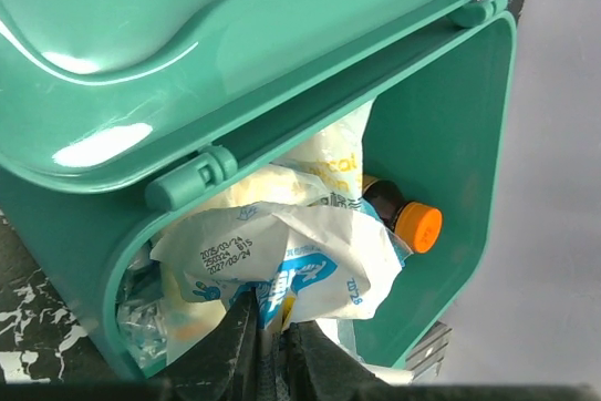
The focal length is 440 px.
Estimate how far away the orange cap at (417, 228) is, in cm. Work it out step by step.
Real span: about 2.7 cm
Opposite edges: (411, 248), (425, 205)
Span in pixels = sqrt((425 - 411)^2 + (248 - 205)^2) = 45 px
Depth = focal length * real span / span in pixels = 440 * 2.7 / 45 = 26.4 cm
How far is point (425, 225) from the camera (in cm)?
25.8
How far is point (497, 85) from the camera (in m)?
0.213
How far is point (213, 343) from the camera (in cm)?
10.0
